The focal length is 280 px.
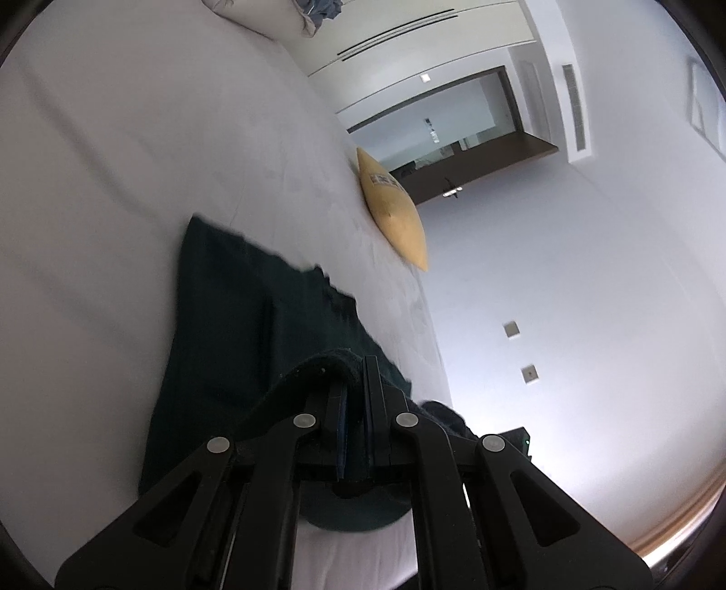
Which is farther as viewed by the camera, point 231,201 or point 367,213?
point 367,213

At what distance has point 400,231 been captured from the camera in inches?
39.40

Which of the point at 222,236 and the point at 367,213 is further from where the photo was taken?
the point at 367,213

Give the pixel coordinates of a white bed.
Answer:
(113,191)

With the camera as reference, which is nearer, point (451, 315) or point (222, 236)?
point (222, 236)

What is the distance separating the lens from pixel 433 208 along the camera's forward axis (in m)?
2.703

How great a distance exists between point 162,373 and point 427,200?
2.756 meters

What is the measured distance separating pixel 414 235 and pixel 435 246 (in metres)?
1.502

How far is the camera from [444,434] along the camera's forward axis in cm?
7.4

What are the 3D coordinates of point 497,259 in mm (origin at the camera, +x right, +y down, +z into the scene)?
(1159, -319, 2123)

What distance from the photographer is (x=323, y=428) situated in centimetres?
7.9

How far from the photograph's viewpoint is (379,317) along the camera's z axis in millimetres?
676

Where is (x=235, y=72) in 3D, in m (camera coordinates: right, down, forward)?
(-0.290, -0.535, 0.463)

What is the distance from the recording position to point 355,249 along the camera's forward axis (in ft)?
2.346

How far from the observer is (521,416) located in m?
1.510

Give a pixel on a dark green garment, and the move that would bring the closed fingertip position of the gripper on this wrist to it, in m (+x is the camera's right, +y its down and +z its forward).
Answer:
(218, 327), offset (-0.126, -0.008, 0.102)

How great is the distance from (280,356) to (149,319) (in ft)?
0.470

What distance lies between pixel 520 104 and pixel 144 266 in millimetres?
3861

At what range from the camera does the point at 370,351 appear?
523 millimetres
